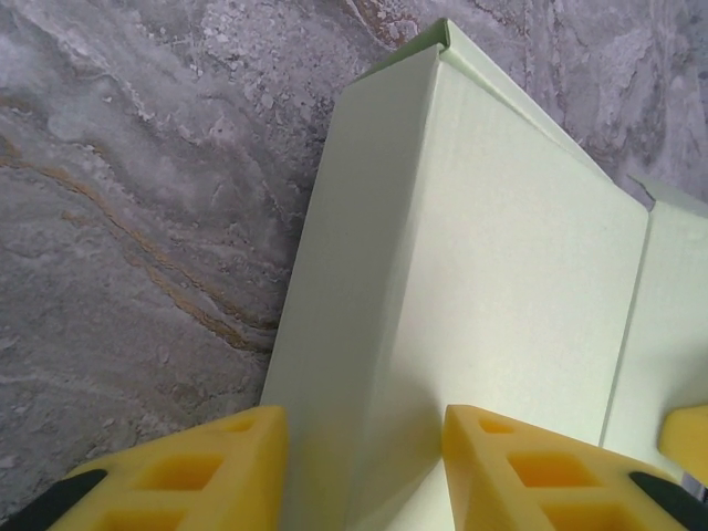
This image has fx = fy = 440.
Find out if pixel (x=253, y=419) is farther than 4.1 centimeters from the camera Yes
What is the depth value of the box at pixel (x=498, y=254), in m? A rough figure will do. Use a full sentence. In camera coordinates, the box at pixel (x=498, y=254) has a depth of 0.11 meters.
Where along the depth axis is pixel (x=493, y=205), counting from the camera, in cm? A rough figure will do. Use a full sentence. From where the picture was taken, pixel (x=493, y=205) is about 10 centimeters away.
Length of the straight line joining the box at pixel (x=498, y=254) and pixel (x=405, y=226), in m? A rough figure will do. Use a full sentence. The distance from the box at pixel (x=498, y=254) to pixel (x=405, y=226) is 0.03 meters.
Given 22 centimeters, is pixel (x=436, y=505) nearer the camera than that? Yes
